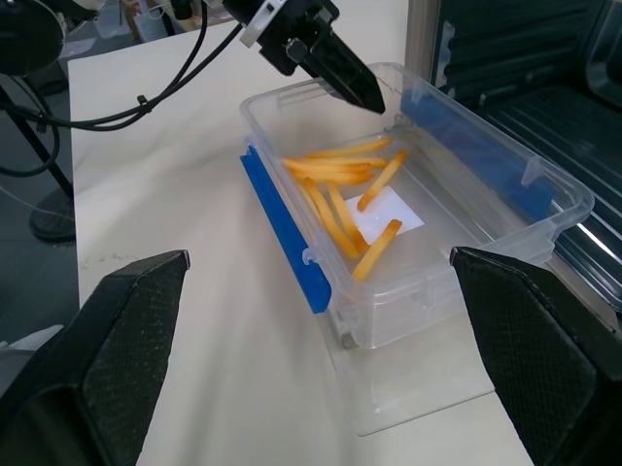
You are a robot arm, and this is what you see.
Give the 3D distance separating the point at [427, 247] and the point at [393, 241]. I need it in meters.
0.024
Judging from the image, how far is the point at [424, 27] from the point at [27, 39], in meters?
0.302
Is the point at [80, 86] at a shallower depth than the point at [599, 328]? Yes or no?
no
